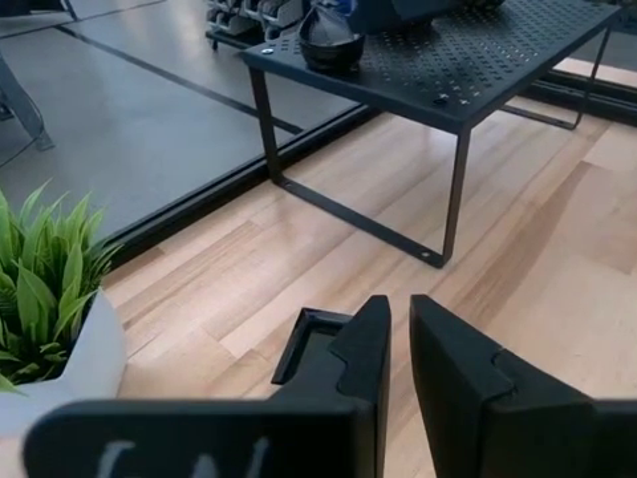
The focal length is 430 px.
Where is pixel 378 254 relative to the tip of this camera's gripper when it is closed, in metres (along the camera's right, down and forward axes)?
(0.032, -0.007, 0.261)

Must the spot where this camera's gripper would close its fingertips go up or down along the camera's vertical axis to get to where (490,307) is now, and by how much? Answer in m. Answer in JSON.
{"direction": "down", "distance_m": 0.032}

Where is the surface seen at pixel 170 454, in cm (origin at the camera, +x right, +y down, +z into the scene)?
(-1.2, 1.8, 3.6)

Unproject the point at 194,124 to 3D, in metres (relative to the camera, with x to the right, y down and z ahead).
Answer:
(-0.692, -0.648, 2.509)

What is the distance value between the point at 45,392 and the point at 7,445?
0.268 ft

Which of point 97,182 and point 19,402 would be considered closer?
point 19,402

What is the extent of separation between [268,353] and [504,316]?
17.4 cm

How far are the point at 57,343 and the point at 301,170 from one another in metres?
0.31

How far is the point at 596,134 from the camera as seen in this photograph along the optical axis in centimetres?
48.5

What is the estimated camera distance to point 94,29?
4.02 m

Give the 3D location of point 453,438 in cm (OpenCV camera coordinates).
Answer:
(2.3, 3.4, 7.0)

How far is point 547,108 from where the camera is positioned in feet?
1.77

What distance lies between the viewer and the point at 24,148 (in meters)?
2.43

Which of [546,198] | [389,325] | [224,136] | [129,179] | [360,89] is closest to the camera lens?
[389,325]

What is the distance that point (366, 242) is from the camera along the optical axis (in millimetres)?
383

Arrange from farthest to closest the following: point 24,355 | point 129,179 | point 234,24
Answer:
point 234,24, point 129,179, point 24,355

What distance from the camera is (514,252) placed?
354 millimetres

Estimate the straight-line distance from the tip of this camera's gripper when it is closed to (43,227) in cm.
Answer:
19.4

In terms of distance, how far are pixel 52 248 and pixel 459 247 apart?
0.29 metres

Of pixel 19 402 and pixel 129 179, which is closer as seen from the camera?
pixel 19 402

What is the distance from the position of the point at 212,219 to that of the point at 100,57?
3.69 m

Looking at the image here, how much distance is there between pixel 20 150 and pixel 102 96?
70.0cm

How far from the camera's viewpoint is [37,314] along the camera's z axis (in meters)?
0.22

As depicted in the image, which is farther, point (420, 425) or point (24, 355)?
point (420, 425)

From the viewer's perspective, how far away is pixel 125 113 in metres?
2.68

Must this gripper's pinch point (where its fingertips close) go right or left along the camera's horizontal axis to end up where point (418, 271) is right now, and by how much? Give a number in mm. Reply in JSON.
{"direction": "right", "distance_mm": 62}

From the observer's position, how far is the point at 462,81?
0.980 feet
